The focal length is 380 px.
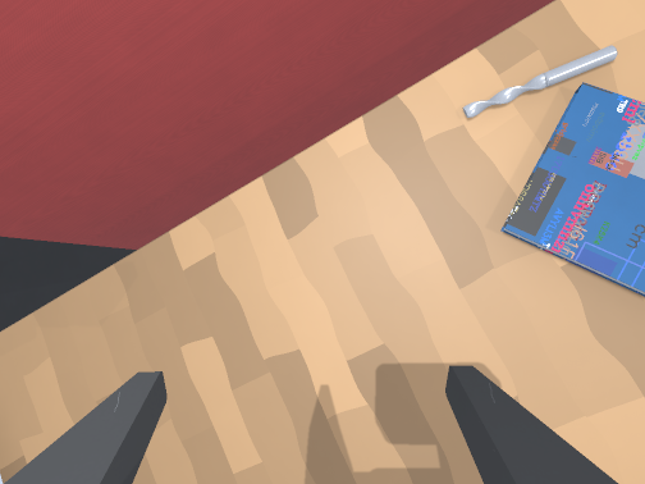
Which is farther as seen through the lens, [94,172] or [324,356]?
[94,172]

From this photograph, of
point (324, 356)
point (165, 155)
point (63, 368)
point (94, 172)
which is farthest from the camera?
point (165, 155)

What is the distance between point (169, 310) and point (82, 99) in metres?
0.271

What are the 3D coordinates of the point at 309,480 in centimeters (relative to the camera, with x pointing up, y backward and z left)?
(-22.8, -36.3, 1.3)

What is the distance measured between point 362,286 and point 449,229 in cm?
9.6

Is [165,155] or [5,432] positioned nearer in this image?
[5,432]

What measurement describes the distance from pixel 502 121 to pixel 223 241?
297 millimetres

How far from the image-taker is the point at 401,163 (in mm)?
369

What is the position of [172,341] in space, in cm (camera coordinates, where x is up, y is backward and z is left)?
(-10.7, -41.1, 16.2)

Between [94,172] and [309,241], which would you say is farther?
[94,172]

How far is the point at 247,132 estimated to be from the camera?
2.219 ft

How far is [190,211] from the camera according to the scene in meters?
0.867

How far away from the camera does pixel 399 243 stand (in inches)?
14.29

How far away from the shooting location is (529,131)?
345 millimetres

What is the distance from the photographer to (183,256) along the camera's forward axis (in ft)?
1.368

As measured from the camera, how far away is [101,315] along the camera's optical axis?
1.428 ft

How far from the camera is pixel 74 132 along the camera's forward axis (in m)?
0.490

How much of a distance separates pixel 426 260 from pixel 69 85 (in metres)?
0.429

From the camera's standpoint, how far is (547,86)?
34.0 cm

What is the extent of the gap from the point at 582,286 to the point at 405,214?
0.526 ft

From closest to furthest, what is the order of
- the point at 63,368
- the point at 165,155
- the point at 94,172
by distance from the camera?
the point at 63,368 → the point at 94,172 → the point at 165,155

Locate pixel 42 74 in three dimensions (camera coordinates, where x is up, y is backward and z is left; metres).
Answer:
(0.174, -0.398, 0.291)

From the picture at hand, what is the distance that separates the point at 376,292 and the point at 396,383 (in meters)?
0.085
